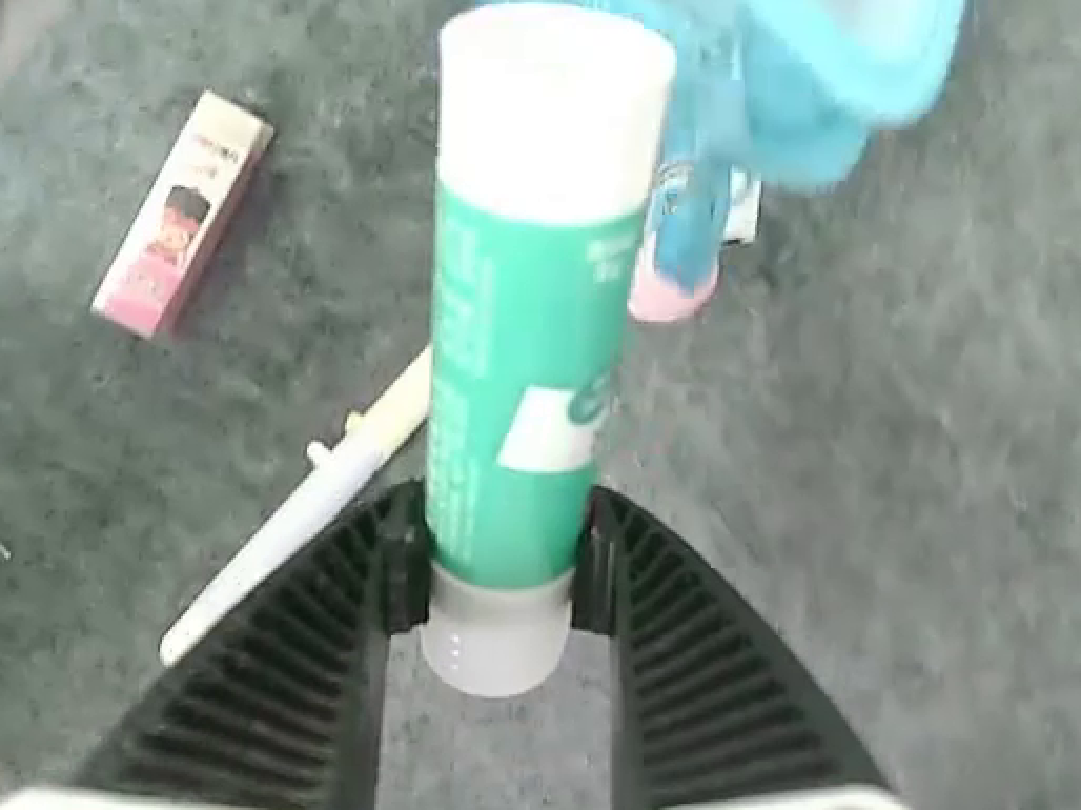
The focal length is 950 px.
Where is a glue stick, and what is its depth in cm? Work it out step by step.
Location: (531, 348)
Endpoints: (430, 346), (619, 353)
Size in pixels = sqrt((619 - 430)^2 + (353 - 346)^2) = 189 px
Physical size: about 2.1 cm
Distance = focal length * physical size / size in pixels = 950 * 2.1 / 189 = 10.6 cm
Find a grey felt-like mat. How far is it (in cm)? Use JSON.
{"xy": [964, 493], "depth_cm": 25.8}
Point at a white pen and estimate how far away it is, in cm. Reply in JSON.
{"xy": [299, 503], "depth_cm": 23.9}
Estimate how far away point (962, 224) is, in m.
0.25
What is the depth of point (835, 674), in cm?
26.0
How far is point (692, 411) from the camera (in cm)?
25.2
